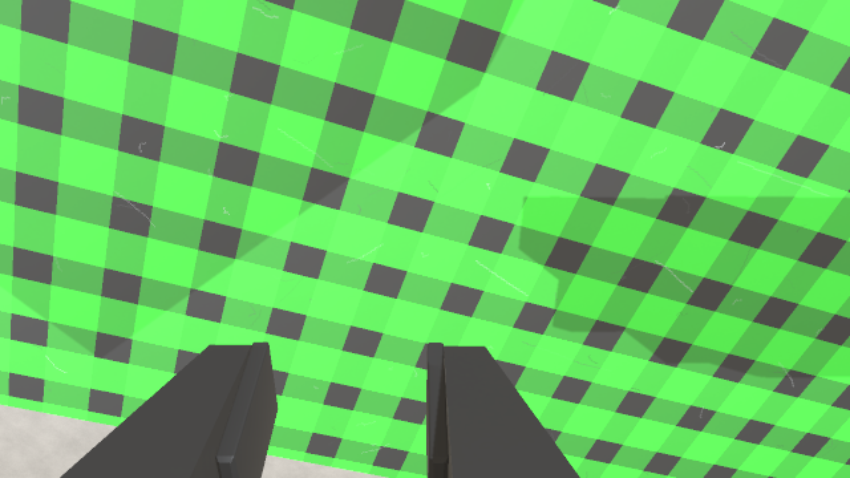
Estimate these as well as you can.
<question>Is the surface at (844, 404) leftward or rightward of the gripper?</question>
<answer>right</answer>
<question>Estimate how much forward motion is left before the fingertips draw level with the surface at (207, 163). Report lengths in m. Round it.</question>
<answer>0.06 m</answer>
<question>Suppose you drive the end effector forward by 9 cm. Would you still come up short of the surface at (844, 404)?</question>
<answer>no</answer>
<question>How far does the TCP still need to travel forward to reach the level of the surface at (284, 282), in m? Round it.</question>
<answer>0.06 m</answer>
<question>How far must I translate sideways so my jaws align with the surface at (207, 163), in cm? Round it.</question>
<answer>left by 4 cm</answer>
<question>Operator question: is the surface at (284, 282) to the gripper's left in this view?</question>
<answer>yes</answer>
